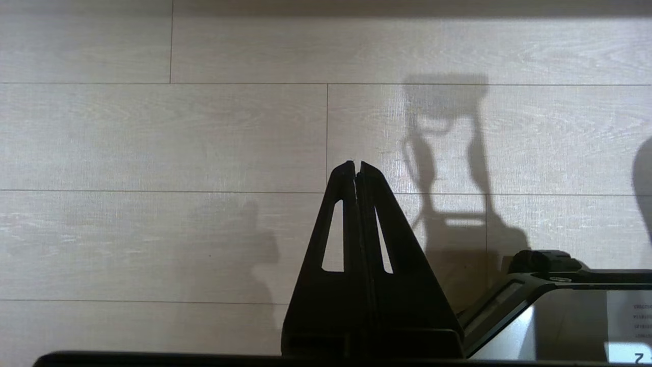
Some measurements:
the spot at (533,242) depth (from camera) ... 57.9 centimetres
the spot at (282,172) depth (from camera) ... 59.3 centimetres
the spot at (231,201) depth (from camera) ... 59.4 centimetres
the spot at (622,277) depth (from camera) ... 35.8 centimetres
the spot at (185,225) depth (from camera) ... 59.4 centimetres
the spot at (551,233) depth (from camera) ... 57.9 centimetres
